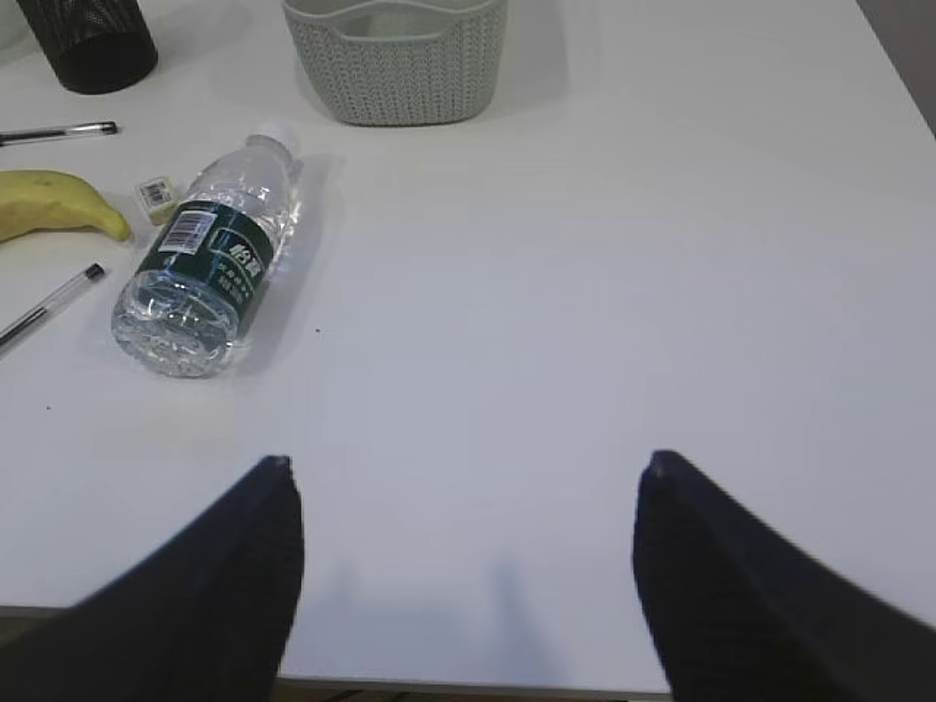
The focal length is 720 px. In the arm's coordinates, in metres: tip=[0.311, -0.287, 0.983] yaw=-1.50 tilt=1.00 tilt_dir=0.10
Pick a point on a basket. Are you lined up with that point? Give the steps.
Basket: pixel (395, 66)
Spot straight below the gripper: (479, 660)
Error right in the image ≈ -0.047 m
Error up in the image ≈ 0.358 m
Image right, in the arm's axes = (cos(yaw), sin(yaw)) = (cos(-1.50), sin(-1.50)) = (0.071, -0.997)
Image up, in the arm's axes = (-sin(yaw), cos(yaw)) = (0.997, 0.071)
Move = error right · image right + error up · image up = -0.047 · (0.071, -0.997) + 0.358 · (0.997, 0.071) = (0.354, 0.072) m
New position = tip + move = (0.311, -0.287) + (0.354, 0.072) = (0.665, -0.215) m
Length of the move = √(0.354² + 0.072²) = 0.361 m
Lined up (within 0.02 m)? 0.361 ≥ 0.02, so no
